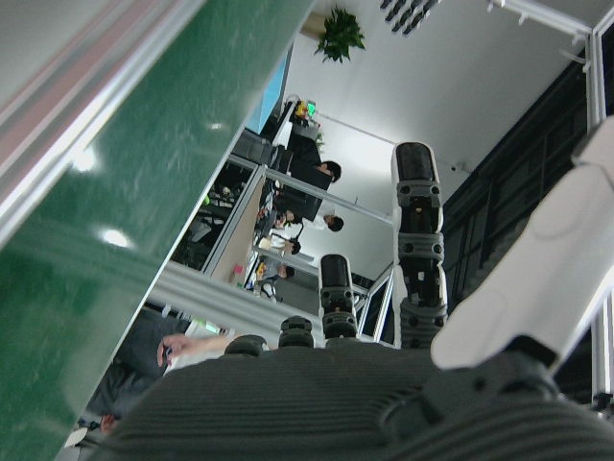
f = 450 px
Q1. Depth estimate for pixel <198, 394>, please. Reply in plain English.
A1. It's about 0.093 meters away.

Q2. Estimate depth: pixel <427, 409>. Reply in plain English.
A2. About 0.083 meters from the camera.

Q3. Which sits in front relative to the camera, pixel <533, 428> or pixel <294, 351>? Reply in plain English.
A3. Pixel <533, 428>, by the look of it.

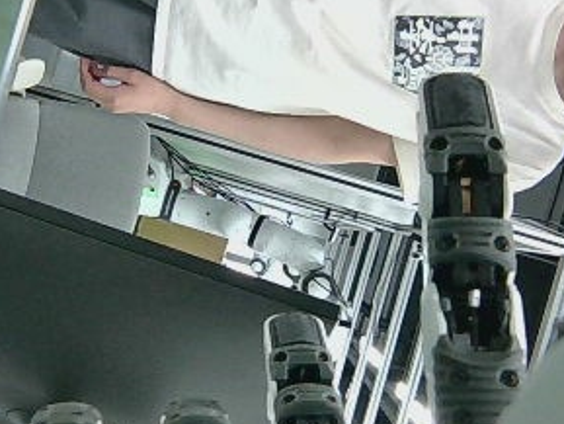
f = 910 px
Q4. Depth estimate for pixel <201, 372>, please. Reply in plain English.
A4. It's about 0.543 meters away.

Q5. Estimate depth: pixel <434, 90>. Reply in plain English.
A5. About 0.201 meters from the camera.

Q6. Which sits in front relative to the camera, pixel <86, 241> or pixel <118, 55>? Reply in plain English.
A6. Pixel <86, 241>, by the look of it.

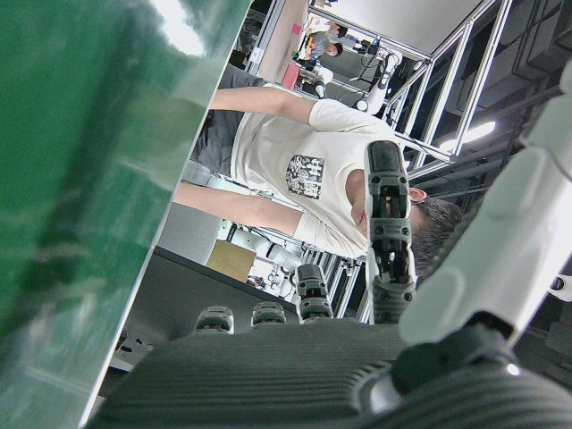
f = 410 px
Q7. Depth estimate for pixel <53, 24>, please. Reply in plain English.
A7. It's about 0.070 meters away.

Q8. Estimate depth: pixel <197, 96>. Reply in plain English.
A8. About 0.170 meters from the camera.

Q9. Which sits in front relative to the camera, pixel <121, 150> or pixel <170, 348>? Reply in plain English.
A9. Pixel <170, 348>, by the look of it.

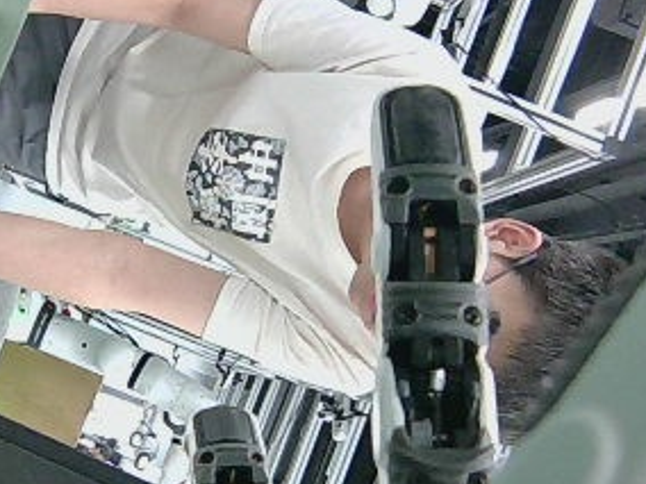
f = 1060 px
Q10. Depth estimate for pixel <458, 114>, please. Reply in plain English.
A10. It's about 0.189 meters away.

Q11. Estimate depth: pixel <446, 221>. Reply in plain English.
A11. About 0.183 meters from the camera.

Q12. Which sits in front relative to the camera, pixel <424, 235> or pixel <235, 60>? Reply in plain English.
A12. Pixel <424, 235>, by the look of it.

